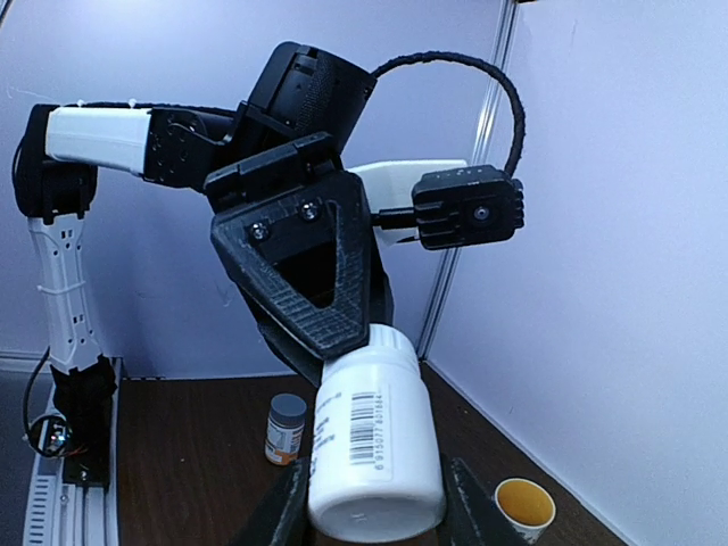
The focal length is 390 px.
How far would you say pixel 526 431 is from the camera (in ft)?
2.32

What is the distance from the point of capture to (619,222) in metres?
0.58

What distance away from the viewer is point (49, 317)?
0.36 metres

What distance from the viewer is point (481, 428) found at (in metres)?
0.73

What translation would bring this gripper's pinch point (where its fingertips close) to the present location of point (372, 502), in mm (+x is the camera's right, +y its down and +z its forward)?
(-1, -8, -24)

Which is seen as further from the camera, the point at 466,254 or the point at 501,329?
the point at 466,254

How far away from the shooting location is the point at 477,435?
2.327ft

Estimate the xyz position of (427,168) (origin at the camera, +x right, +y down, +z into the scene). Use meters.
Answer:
(0.029, -0.051, 0.187)

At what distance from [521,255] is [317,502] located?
0.77 metres

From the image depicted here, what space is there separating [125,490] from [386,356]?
51.3 centimetres

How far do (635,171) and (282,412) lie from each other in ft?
2.27

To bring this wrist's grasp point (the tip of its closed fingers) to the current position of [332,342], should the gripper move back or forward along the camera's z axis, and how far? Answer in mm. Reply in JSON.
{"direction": "forward", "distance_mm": 18}

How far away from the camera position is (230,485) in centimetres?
46.3

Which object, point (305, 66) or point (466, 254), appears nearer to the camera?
point (305, 66)

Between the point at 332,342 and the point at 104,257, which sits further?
the point at 104,257

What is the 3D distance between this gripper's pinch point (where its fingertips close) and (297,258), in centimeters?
8.9

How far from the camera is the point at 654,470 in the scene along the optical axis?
46.2 cm

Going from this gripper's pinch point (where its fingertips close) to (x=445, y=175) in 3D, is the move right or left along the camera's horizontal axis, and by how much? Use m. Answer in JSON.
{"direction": "right", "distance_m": 0.035}

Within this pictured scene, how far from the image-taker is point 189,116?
233 mm

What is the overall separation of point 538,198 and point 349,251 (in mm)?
710

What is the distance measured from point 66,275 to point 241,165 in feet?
1.18

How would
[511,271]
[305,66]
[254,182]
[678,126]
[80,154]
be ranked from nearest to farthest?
[254,182]
[305,66]
[80,154]
[678,126]
[511,271]

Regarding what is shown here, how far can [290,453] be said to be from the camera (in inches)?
20.46

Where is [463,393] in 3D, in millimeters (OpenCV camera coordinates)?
(224, 291, 868)

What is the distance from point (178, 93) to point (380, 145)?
394 millimetres

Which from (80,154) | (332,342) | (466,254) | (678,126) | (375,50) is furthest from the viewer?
(466,254)

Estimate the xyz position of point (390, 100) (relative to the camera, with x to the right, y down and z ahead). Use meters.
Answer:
(0.042, -0.333, 0.709)
